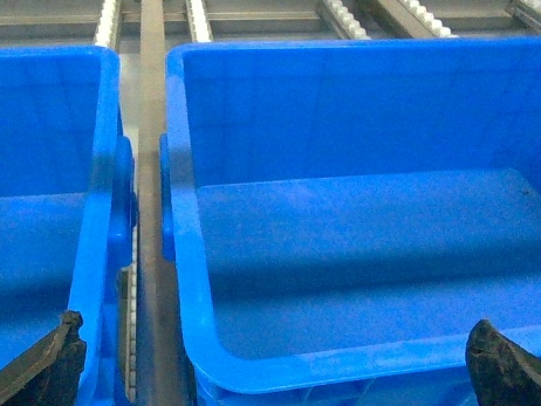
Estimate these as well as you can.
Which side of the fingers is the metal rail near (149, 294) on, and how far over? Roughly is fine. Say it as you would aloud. left by eighty-seven millimetres
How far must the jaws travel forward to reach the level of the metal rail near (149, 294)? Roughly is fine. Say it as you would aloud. two hundred forty-seven millimetres
